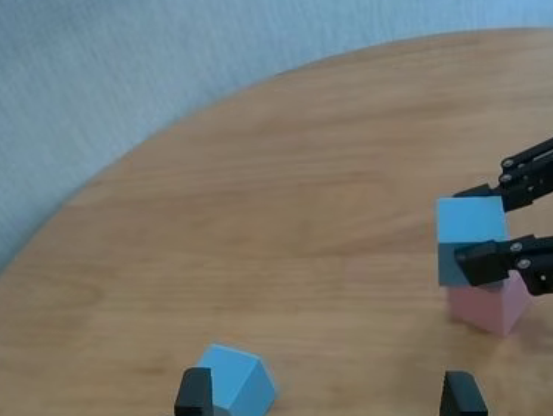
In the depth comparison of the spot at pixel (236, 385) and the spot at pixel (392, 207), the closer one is the spot at pixel (236, 385).
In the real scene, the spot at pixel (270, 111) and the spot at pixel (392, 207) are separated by 19.8 cm, point to point.
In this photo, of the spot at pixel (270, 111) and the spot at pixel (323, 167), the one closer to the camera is the spot at pixel (323, 167).
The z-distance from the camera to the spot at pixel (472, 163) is 39.4 cm.
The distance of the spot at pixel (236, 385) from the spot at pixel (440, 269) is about 10.8 cm.
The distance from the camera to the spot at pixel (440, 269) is 26.3 cm.
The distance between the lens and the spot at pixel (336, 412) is 27.1 cm.
